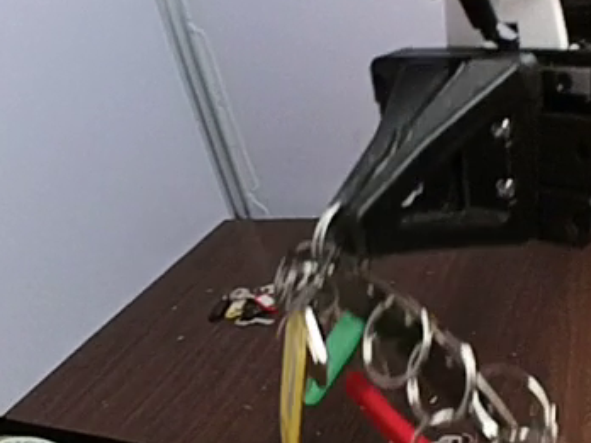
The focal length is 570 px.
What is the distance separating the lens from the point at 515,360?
51.9cm

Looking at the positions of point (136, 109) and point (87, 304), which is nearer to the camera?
point (87, 304)

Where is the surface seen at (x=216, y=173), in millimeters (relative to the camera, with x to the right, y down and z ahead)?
(-148, -89, 1060)

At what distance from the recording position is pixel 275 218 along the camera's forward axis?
1084 millimetres

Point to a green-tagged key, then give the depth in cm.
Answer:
(340, 345), 14.4 cm

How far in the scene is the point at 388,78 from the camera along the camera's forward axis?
0.697 feet

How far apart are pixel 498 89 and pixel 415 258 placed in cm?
59.2

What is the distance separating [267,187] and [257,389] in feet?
1.711

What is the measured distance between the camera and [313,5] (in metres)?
0.830

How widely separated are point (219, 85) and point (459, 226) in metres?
0.874

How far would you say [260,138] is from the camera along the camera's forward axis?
1.009m

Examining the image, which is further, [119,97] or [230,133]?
[230,133]

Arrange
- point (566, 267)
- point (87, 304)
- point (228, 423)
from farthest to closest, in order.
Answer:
point (87, 304) > point (566, 267) > point (228, 423)

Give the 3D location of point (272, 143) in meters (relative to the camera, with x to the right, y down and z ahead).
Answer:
(-0.041, -0.138, 1.003)

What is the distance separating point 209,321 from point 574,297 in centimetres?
45.8

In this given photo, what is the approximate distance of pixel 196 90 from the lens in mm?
997

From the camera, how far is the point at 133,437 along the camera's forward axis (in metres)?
0.574

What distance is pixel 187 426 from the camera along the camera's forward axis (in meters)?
0.571

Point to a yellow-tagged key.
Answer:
(292, 382)
